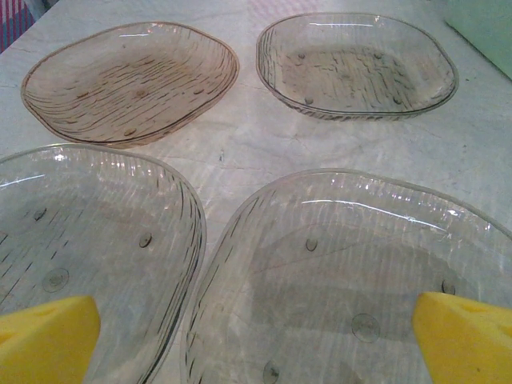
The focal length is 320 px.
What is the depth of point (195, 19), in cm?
32.4
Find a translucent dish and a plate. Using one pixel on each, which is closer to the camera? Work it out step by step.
Translucent dish: pixel (324, 262), depth ≈ 15.6 cm
Plate: pixel (123, 87), depth ≈ 25.0 cm
Depths: 15.6 < 25.0
Closer to the camera: translucent dish
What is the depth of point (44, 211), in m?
0.178
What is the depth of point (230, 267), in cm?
15.5
